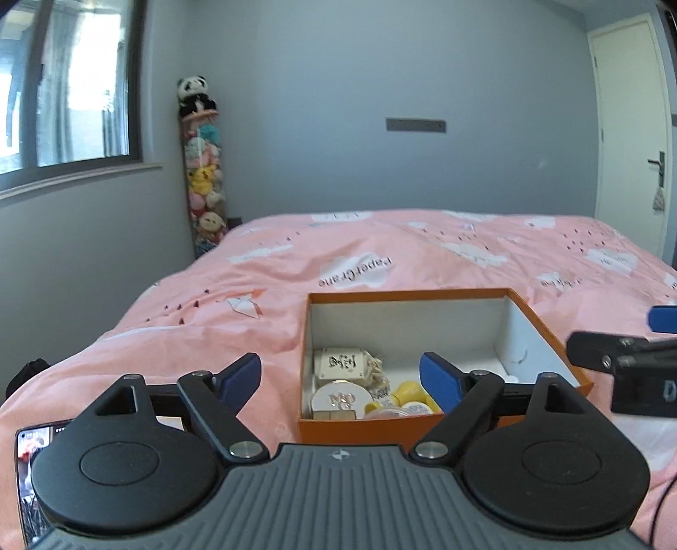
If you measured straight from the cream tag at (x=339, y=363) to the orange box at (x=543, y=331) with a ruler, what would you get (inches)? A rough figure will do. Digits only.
11
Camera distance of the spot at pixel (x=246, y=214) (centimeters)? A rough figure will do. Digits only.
227
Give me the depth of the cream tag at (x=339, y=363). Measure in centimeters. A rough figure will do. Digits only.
42
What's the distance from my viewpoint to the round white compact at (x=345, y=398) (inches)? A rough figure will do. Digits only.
14
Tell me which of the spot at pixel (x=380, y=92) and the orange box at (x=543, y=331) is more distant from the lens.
spot at pixel (x=380, y=92)
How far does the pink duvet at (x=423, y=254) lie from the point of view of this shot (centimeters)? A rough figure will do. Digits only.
72
